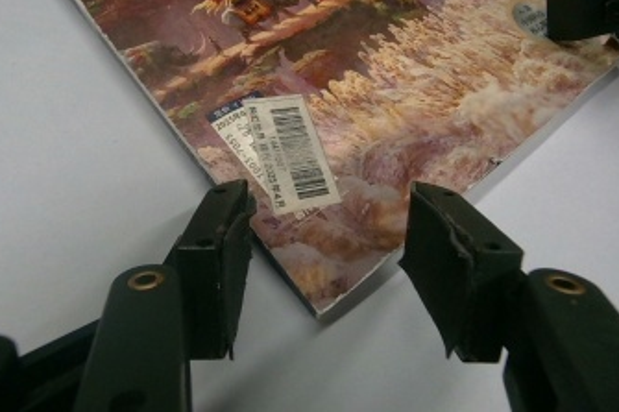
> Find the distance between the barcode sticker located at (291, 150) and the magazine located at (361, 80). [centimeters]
4.1cm
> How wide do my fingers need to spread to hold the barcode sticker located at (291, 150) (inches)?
0.7in
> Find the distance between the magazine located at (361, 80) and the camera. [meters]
0.140m
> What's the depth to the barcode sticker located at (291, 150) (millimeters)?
121mm
